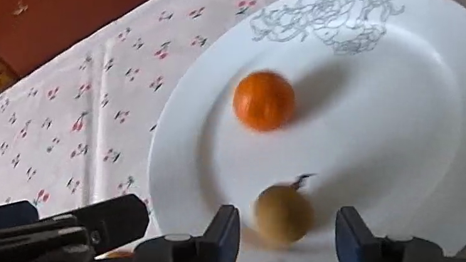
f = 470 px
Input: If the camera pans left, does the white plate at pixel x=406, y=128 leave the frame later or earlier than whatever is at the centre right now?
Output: earlier
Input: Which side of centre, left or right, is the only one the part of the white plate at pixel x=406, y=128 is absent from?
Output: left
